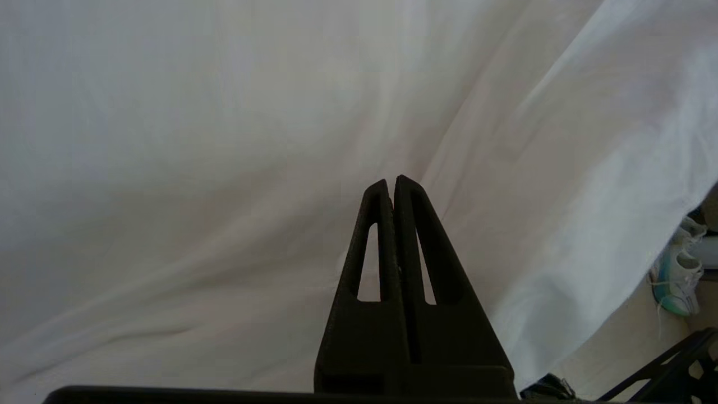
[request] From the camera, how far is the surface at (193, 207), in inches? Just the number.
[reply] 6.2
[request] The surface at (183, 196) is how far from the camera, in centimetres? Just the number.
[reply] 15.5
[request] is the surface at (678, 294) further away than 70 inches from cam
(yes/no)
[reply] No
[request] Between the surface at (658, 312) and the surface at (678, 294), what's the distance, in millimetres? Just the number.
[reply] 96
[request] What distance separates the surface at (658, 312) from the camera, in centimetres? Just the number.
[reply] 111.7
